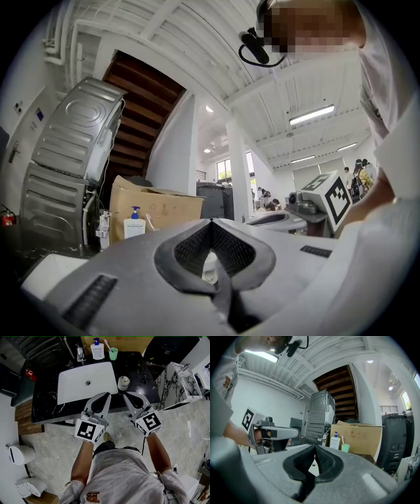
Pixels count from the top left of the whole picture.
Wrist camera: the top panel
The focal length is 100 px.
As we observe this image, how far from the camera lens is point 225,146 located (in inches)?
129.55

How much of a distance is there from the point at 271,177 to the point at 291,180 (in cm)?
116.2

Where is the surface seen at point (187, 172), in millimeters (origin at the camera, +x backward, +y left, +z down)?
(-1023, 231, 54)

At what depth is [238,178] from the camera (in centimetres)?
156.5

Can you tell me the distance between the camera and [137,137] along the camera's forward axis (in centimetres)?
178.7

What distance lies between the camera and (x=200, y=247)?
0.082 metres

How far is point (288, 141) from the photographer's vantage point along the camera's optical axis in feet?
9.858

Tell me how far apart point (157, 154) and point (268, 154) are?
13.847 feet

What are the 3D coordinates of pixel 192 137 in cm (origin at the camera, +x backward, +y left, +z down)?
(-116.7, 22.0, -36.3)

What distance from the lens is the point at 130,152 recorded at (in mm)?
1849

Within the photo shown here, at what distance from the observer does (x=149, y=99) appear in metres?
1.353

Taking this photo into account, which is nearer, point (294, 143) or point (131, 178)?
point (131, 178)

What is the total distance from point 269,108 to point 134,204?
9.163 ft

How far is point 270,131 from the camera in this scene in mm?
2655

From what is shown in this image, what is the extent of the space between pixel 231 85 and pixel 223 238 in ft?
7.262

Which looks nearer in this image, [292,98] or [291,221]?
[291,221]

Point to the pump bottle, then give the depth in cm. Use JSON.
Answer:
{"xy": [133, 226], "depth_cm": 31.3}

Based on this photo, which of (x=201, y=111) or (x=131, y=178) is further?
(x=201, y=111)
